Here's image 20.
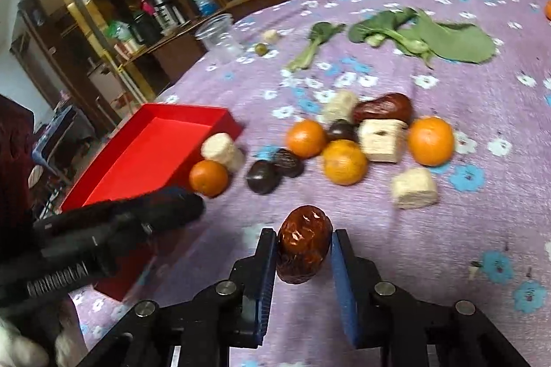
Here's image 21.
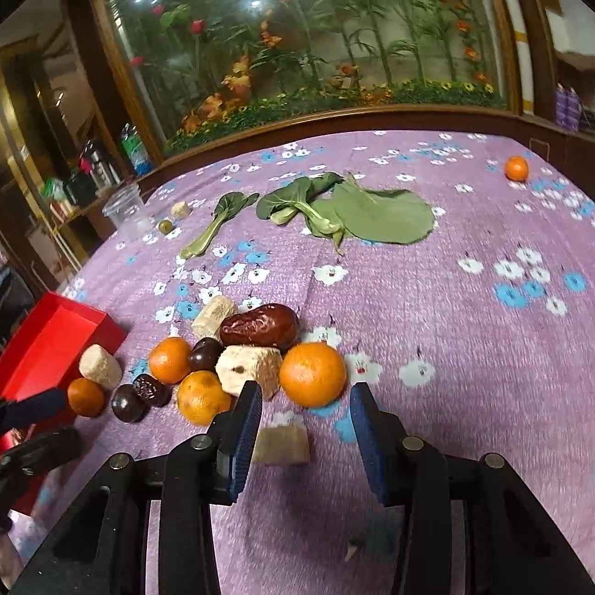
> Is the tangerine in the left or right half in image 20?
right
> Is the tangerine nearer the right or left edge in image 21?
left
